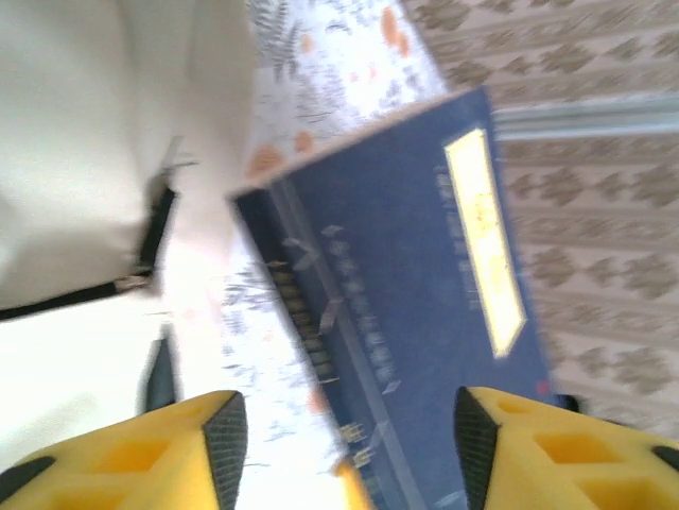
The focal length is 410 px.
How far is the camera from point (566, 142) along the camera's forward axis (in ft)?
2.348

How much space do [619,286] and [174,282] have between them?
0.659 m

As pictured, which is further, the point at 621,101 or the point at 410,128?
the point at 621,101

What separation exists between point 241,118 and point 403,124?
0.151 meters

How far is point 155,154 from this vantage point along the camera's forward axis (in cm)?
19.7

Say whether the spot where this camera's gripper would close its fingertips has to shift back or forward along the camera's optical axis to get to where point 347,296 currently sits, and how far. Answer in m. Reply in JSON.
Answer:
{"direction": "forward", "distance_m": 0.034}

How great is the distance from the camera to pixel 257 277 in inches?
12.68

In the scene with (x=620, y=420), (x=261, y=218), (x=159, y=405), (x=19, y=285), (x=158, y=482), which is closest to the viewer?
(x=158, y=482)

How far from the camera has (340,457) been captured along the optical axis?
455 millimetres

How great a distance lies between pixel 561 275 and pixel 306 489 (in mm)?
521

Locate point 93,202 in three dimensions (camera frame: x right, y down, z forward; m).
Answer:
(-0.101, -0.022, 0.166)

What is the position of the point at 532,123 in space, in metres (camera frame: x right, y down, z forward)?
(0.337, -0.235, 0.732)

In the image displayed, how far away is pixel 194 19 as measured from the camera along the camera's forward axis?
8.45 inches

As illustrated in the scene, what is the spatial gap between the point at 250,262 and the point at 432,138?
206 mm

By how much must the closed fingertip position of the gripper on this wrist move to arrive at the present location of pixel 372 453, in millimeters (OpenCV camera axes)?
(8, 33, 48)

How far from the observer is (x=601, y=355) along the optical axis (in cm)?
62.6

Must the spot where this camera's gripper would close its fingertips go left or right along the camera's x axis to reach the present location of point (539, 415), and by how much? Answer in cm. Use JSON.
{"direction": "right", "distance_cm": 3.4}

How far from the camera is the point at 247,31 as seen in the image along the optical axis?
24.4 centimetres

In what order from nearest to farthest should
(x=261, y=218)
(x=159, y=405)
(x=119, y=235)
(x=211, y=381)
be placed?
(x=261, y=218)
(x=119, y=235)
(x=159, y=405)
(x=211, y=381)

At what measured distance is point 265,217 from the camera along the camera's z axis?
110 mm

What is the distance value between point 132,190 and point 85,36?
62 mm

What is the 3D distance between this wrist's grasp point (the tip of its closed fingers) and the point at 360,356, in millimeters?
40

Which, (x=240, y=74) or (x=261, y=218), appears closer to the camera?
(x=261, y=218)

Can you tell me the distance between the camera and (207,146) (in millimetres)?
229

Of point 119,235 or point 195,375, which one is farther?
point 195,375

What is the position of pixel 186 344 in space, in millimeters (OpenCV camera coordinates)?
(-93, 53, 243)

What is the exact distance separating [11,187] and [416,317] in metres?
0.144
